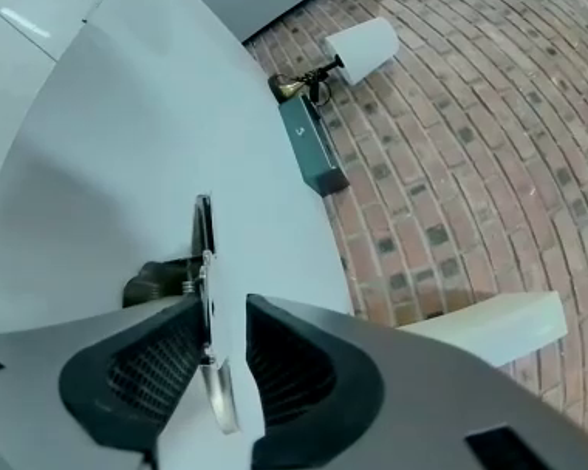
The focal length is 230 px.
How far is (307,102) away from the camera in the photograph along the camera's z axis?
57.7cm

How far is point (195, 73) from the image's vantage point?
0.237 m

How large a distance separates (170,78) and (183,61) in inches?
2.46

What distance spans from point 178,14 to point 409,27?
74.3cm

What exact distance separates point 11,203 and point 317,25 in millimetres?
1077

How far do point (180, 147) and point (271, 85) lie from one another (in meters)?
0.563

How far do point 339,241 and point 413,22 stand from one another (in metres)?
0.750

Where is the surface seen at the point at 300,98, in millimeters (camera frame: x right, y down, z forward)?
(34, -352, 554)

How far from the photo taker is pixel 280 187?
1.236ft

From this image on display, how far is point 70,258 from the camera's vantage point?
0.080 m

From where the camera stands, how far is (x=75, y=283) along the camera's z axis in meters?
0.080

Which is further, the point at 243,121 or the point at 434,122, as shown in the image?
the point at 434,122

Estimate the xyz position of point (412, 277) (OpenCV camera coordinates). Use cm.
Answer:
(26.8, 10.1, 54.6)

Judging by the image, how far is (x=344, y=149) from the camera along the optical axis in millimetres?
644

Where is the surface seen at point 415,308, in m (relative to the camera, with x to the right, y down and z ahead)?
(0.273, 0.168, 0.535)

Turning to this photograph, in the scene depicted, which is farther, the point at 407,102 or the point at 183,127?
the point at 407,102

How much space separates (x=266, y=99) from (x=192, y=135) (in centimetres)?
39.5

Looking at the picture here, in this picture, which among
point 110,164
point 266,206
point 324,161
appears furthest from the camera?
point 324,161

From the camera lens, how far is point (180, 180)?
16.6 cm

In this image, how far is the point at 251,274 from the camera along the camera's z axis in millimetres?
227

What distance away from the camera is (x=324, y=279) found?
0.437m

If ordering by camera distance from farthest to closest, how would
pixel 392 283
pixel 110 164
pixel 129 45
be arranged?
1. pixel 392 283
2. pixel 129 45
3. pixel 110 164
